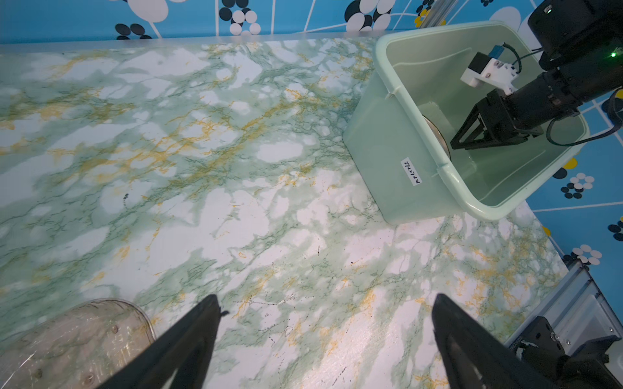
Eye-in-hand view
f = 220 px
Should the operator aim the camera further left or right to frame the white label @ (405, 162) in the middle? right
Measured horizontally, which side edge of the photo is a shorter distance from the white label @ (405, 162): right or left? right
